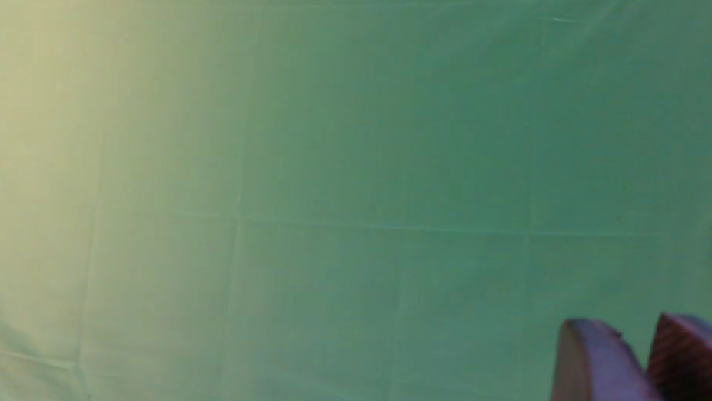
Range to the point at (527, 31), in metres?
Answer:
0.683 metres from the camera.
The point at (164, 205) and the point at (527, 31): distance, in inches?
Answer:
Roughly 17.0 inches.
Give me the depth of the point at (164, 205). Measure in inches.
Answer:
Looks like 30.9 inches.
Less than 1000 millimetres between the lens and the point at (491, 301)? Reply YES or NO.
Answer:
YES
